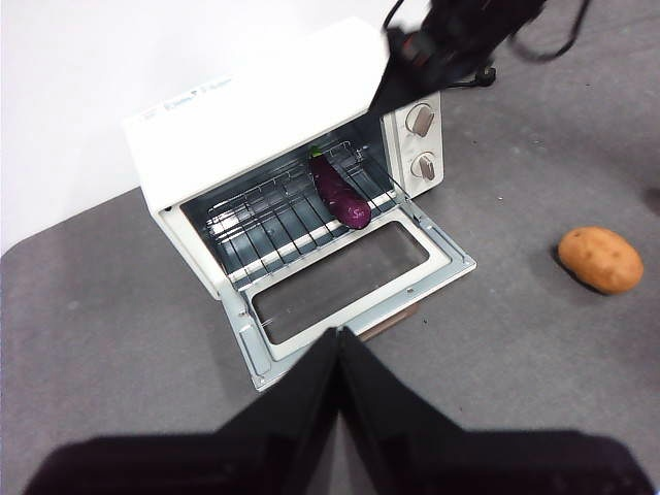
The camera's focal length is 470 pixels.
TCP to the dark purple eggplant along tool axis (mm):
443
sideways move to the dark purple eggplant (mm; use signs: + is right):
7
